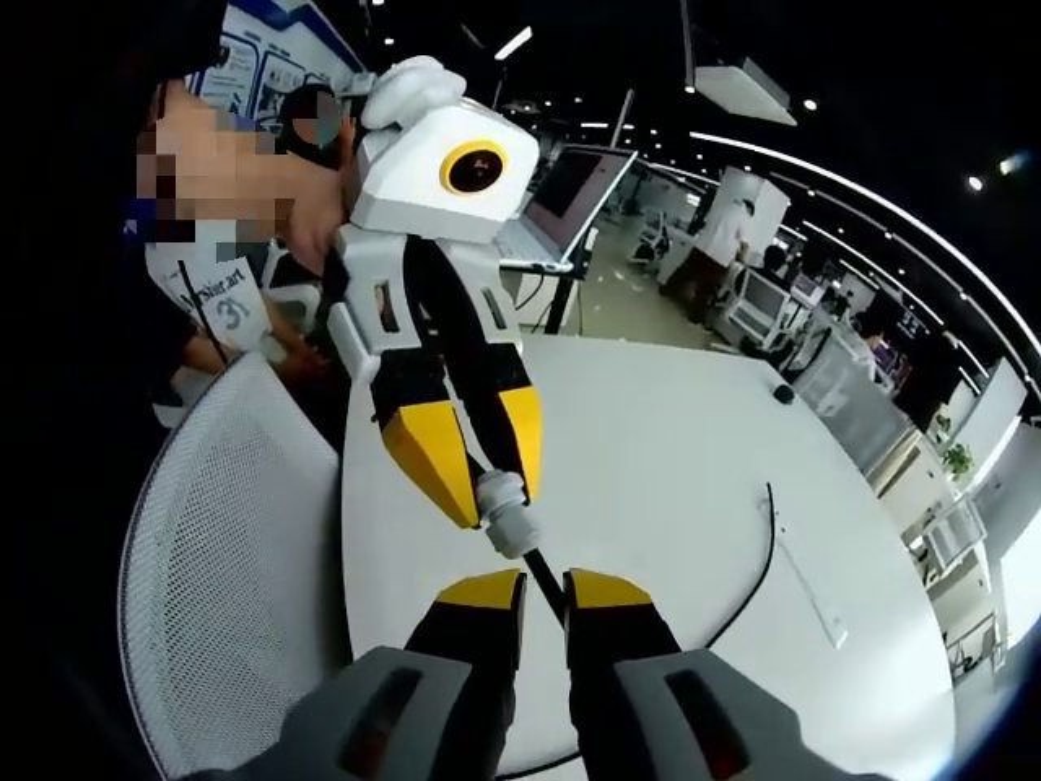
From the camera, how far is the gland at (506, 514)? 120 millimetres.
